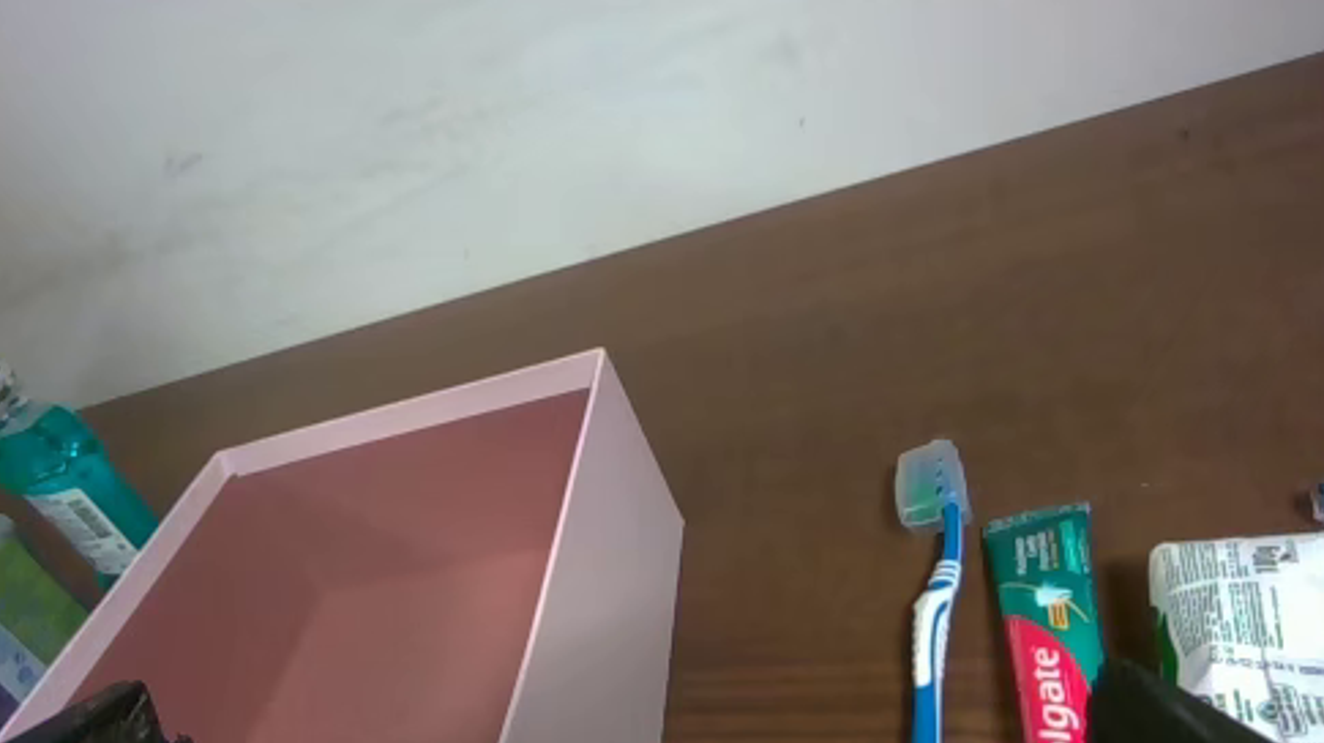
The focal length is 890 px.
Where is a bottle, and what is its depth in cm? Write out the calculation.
Location: (34, 443)
Edges: (4, 487), (75, 414)
Size in pixels = √((75 − 4)² + (487 − 414)²) = 102 px
Real size ≈ 5.0 cm
Depth = focal length × real size ÷ size in pixels = 890 × 5.0 ÷ 102 = 43.6 cm
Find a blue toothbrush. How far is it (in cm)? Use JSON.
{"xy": [932, 476], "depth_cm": 32.7}
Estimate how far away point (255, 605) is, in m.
0.396
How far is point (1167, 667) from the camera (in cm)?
22.8
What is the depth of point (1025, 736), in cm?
23.2
